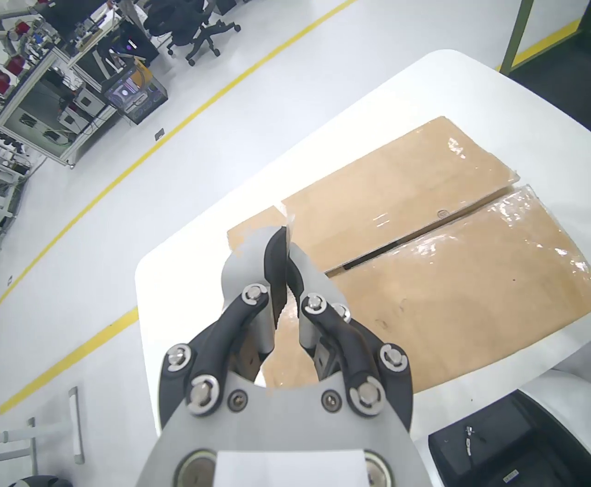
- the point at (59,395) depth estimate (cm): 143.0
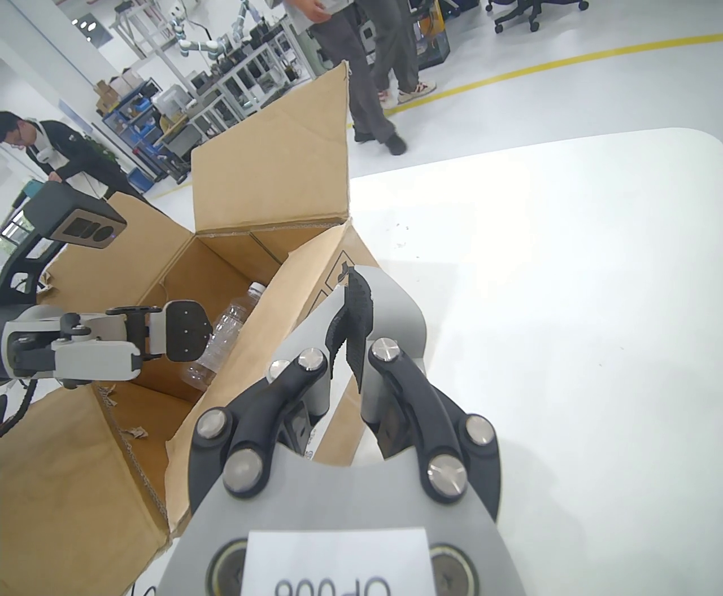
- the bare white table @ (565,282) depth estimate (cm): 26.0
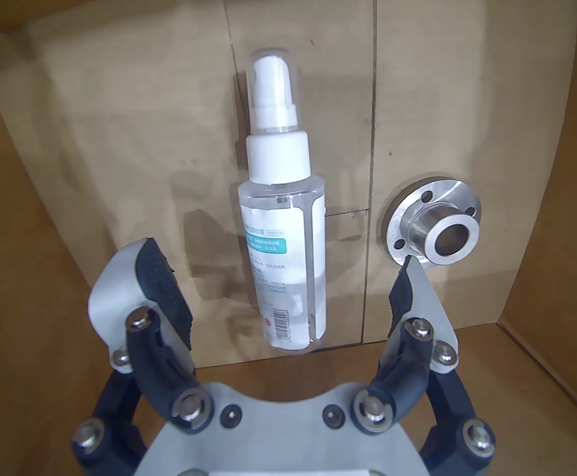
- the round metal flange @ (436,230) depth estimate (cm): 13.4
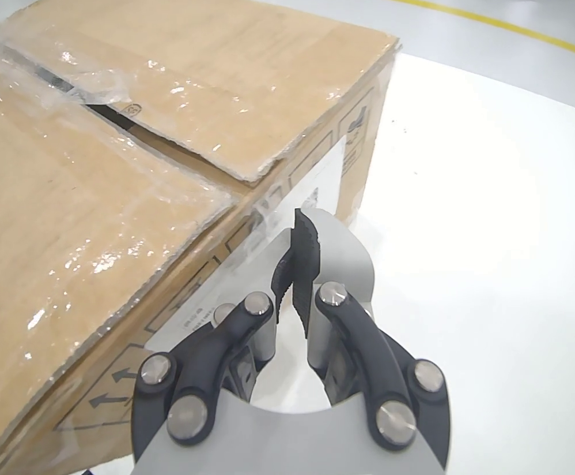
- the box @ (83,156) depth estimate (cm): 11.6
